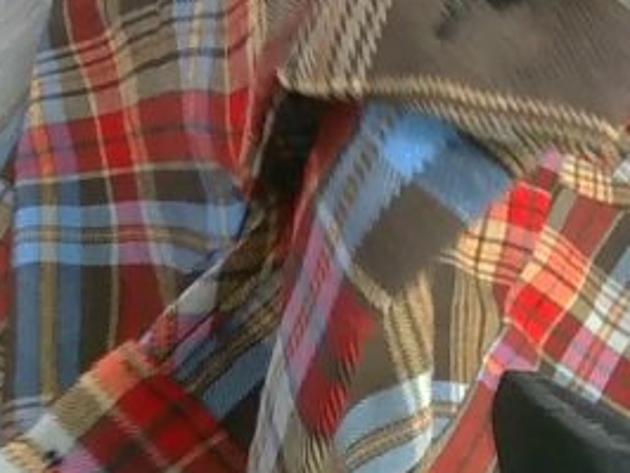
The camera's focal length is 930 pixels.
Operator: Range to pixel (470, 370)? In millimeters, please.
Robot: Roughly 338 mm.
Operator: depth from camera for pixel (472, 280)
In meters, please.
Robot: Maybe 0.35 m.
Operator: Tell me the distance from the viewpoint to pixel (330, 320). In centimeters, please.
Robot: The depth is 14 cm.
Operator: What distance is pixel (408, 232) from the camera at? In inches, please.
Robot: I'd estimate 5 in.
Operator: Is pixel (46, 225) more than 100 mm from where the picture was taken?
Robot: Yes
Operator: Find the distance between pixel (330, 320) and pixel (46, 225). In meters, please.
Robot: It's about 0.19 m.
